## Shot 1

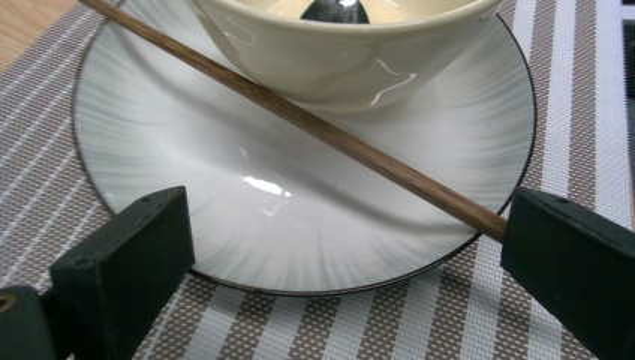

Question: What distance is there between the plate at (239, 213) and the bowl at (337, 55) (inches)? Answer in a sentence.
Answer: I get 2.7 in.

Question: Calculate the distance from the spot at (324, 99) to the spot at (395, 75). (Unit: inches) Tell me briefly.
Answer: 0.9 in

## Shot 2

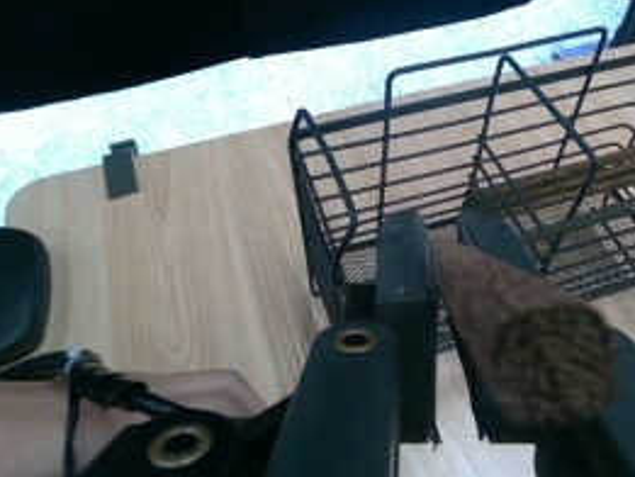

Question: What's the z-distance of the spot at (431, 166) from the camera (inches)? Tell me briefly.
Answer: Looks like 15.4 in.

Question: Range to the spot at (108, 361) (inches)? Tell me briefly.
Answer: About 12.7 in.

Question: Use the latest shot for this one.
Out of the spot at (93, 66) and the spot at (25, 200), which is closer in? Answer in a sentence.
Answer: The spot at (25, 200) is closest.

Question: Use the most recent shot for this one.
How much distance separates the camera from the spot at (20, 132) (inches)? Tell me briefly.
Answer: 56.0 in.

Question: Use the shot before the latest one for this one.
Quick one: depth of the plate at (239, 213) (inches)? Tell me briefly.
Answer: Close to 4.9 in.

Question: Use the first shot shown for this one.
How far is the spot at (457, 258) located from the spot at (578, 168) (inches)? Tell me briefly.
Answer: Close to 3.0 in.

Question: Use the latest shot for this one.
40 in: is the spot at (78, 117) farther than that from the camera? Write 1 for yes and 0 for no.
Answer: 1

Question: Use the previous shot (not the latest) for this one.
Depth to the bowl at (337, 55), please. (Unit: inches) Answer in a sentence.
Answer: I'd say 3.4 in.

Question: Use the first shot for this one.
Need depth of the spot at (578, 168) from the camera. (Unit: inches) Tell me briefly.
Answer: Approximately 5.8 in.

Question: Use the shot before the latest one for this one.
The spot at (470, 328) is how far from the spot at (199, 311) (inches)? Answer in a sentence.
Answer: My estimate is 3.9 in.

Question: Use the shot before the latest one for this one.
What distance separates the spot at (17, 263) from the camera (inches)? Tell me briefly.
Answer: Roughly 4.9 in from the viewpoint.

